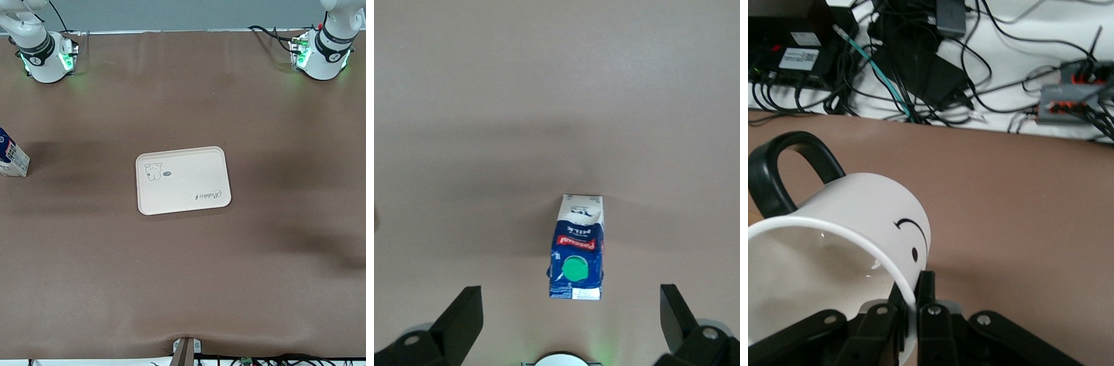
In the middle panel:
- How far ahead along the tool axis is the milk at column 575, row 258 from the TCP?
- 23.3 cm
